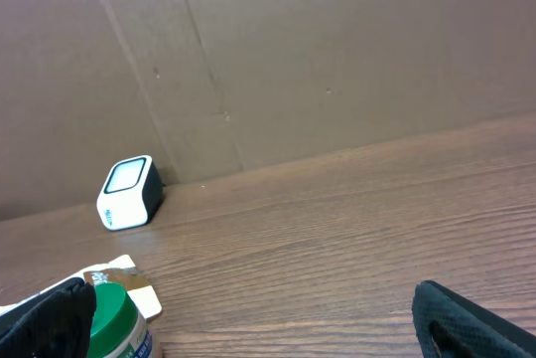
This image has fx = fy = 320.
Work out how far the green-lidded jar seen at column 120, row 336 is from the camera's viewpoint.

0.253 metres

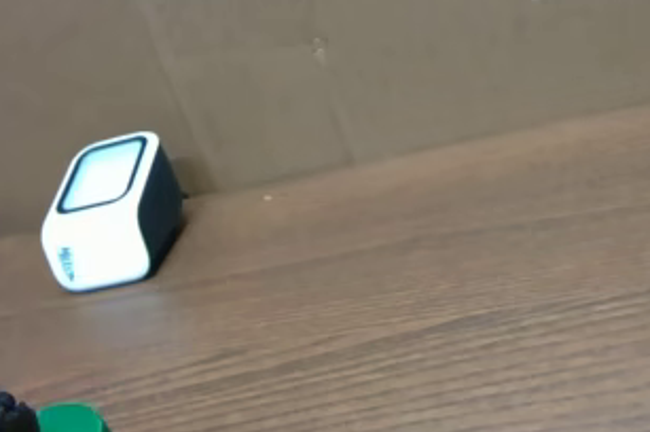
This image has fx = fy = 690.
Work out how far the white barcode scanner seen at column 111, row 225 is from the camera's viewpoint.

0.548 metres

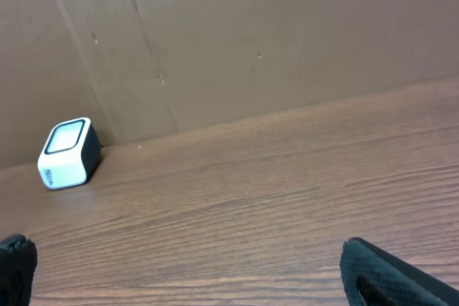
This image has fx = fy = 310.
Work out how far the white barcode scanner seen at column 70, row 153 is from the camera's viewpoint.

0.552 metres

